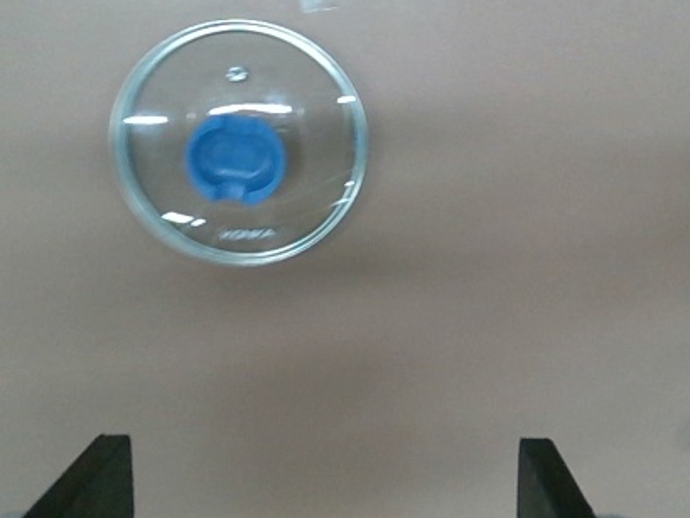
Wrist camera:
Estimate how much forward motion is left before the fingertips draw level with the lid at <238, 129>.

27.0 cm

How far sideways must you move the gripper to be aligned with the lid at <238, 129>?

left 7.5 cm

